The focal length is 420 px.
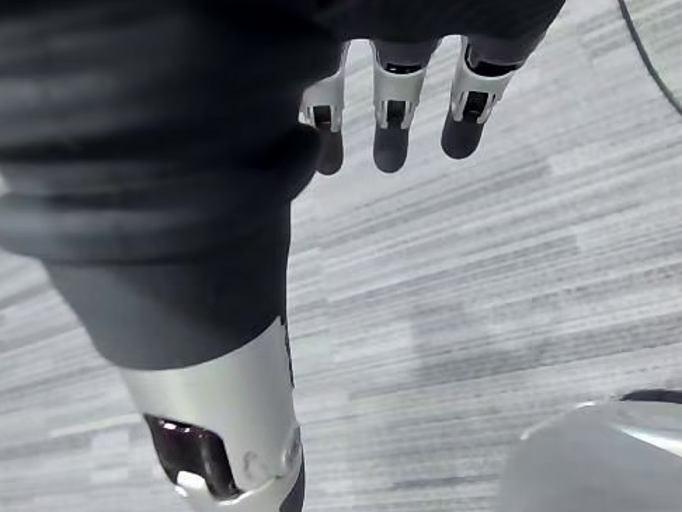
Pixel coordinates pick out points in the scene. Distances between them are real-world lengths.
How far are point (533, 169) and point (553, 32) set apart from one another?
0.21 meters

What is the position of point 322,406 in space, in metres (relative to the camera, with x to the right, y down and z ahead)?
(-0.029, 0.226, 0.644)

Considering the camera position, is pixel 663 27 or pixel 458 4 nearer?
pixel 458 4

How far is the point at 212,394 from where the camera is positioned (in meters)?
0.07

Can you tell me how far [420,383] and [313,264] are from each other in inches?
10.18

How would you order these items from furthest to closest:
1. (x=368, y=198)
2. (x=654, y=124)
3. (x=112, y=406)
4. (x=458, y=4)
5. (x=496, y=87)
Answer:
1. (x=112, y=406)
2. (x=368, y=198)
3. (x=654, y=124)
4. (x=496, y=87)
5. (x=458, y=4)

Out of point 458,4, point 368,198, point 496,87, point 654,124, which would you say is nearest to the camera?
point 458,4

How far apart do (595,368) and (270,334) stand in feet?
1.75

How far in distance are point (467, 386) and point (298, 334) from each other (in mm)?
278

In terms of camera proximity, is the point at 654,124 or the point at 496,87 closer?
the point at 496,87

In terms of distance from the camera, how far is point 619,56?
22.00 inches

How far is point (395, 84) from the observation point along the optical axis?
144 millimetres

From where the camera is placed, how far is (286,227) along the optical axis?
2.78 inches

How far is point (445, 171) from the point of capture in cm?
63.6

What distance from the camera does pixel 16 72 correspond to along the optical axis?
3.8 centimetres

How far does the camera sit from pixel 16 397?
3.392 ft

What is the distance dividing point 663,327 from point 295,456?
0.53 metres

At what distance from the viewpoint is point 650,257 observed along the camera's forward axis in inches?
19.50

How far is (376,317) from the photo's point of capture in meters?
0.63

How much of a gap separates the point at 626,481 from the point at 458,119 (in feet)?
0.80

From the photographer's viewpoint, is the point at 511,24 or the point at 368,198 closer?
the point at 511,24

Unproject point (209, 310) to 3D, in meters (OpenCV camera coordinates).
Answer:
(-0.019, 0.008, 0.061)

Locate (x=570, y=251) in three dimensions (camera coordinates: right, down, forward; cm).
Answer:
(28.8, -0.6, 53.4)
